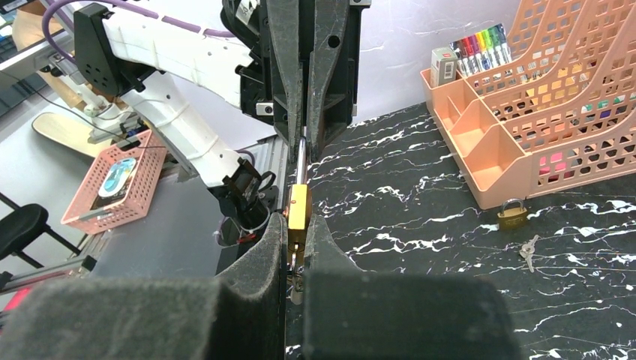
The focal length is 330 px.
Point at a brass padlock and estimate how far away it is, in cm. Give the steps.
Position in the image: (513, 215)
Edges: (498, 216), (527, 211)
Apparent size = sqrt((527 - 498)^2 + (216 - 211)^2) = 29 px
Physical size ≈ 3.9 cm
Distance = focal length * physical size / apparent size = 330 * 3.9 / 29 = 44.4 cm
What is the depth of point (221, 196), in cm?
56.8
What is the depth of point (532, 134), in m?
0.52
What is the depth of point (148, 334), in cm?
3.0
